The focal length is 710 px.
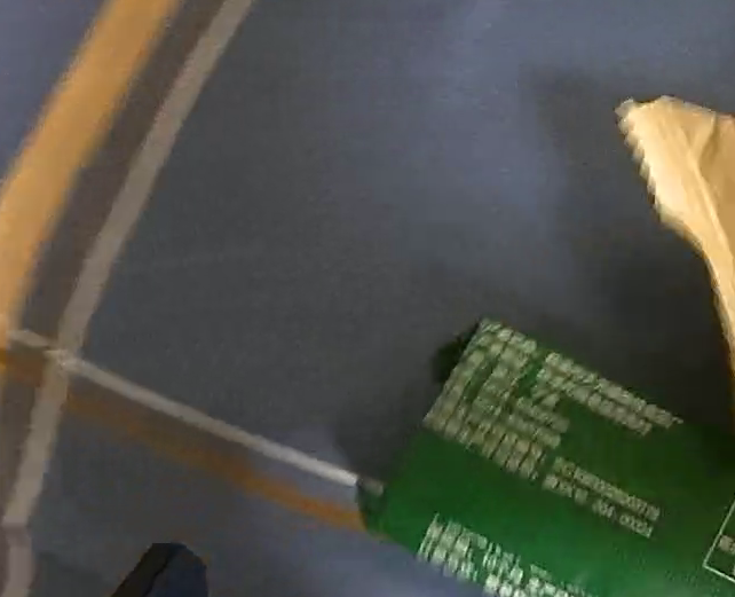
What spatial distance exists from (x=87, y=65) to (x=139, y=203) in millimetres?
53

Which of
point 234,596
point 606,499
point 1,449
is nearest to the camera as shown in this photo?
point 606,499

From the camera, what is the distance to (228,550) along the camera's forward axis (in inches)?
5.31

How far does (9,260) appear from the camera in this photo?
0.554 ft

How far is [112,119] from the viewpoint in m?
0.173

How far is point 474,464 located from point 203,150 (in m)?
0.099

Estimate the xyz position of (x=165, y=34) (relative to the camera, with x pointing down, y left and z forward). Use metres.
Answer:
(-0.071, 0.057, 0.177)

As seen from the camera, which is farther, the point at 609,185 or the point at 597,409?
the point at 609,185

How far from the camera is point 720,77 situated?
138mm

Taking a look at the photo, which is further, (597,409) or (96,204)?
(96,204)

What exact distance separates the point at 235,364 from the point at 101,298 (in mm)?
40

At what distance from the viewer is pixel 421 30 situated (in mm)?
159

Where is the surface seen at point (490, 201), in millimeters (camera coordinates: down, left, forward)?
(-20, -25, 143)

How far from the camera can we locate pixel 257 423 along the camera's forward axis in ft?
0.462

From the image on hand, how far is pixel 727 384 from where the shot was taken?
12.1 cm

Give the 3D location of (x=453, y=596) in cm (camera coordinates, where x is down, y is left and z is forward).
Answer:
(5.6, -1.5, 12.3)

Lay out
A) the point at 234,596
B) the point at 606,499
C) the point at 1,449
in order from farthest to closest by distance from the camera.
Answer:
1. the point at 1,449
2. the point at 234,596
3. the point at 606,499

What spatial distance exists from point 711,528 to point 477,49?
0.114 metres

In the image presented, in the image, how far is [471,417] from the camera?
11.3cm

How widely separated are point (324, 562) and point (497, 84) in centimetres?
10.7

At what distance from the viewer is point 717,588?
92 mm
